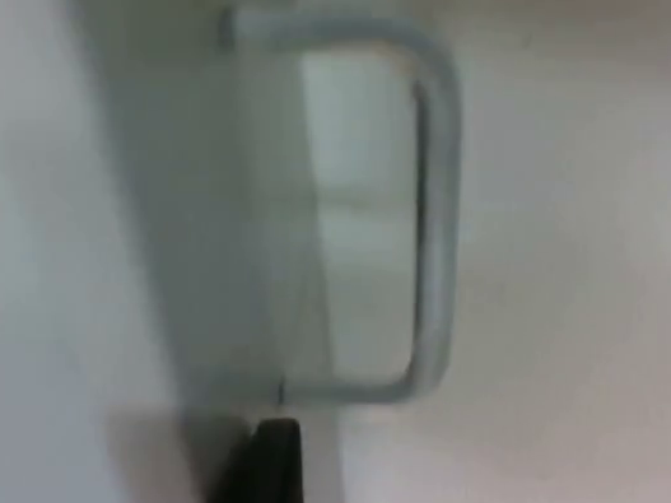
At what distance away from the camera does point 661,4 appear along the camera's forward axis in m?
0.11

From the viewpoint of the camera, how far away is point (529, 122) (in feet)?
0.42

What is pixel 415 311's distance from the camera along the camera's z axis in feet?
0.51

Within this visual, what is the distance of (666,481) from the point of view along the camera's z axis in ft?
0.52

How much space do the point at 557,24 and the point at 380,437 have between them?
0.10 metres

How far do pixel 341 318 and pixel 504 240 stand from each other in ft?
0.13

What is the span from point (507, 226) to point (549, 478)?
0.06 meters

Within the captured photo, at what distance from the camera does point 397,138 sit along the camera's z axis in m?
0.14

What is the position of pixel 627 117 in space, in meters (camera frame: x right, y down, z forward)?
(0.045, -0.020, 0.122)

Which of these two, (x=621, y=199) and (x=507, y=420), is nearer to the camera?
(x=621, y=199)

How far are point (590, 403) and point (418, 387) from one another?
34 millimetres

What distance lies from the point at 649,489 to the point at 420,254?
68 millimetres

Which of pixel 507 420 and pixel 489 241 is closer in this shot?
pixel 489 241

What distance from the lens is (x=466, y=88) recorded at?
130 mm

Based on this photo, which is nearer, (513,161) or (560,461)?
(513,161)

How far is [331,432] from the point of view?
0.18 m

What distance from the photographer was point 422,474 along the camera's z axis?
0.18 m

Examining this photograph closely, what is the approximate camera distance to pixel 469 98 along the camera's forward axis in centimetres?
13.0

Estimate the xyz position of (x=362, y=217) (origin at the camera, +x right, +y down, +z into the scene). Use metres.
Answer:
(0.005, -0.007, 0.149)

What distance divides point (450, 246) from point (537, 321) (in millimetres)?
22

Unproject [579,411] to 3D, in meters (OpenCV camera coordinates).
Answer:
(0.048, 0.032, 0.156)
